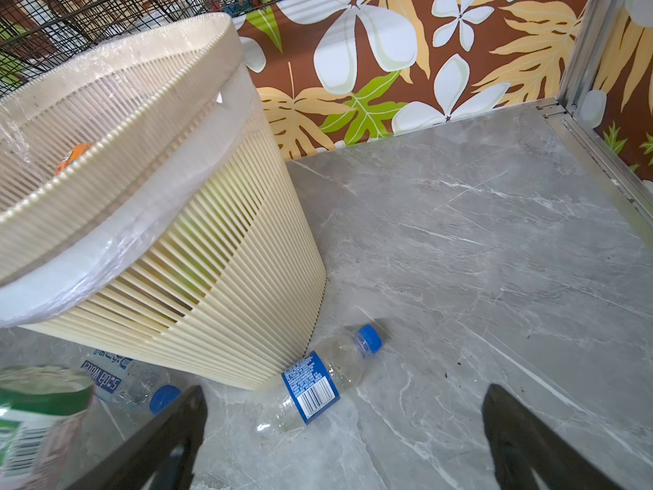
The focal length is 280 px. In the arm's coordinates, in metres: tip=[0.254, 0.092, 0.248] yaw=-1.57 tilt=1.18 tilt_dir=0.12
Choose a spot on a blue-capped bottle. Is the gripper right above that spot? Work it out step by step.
Blue-capped bottle: pixel (294, 397)
Going straight down, the gripper lands at: (406, 455)
Error right in the picture ≈ -0.095 m
Error up in the picture ≈ 0.042 m
Picture right, in the arm's axes = (cos(yaw), sin(yaw)) = (cos(-1.57), sin(-1.57)) = (0.001, -1.000)
Picture up, in the arm's axes = (-sin(yaw), cos(yaw)) = (1.000, 0.001)
Move = error right · picture right + error up · picture up = -0.095 · (0.001, -1.000) + 0.042 · (1.000, 0.001) = (0.042, 0.095) m
Goal = tip + move = (0.254, 0.092) + (0.042, 0.095) = (0.296, 0.187) m
Distance to move = √(0.042² + 0.095²) = 0.104 m
Lined up (within 0.02 m)? 0.104 ≥ 0.02, so no
